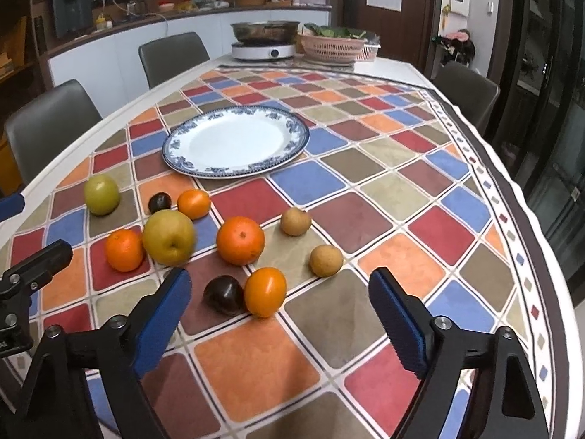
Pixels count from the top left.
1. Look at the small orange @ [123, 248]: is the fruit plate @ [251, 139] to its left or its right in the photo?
right
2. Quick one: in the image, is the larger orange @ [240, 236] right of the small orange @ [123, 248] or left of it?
right
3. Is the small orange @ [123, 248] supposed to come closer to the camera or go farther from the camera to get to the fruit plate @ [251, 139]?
farther
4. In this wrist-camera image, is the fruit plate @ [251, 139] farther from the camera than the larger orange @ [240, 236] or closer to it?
farther
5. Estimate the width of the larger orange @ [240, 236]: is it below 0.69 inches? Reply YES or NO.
NO
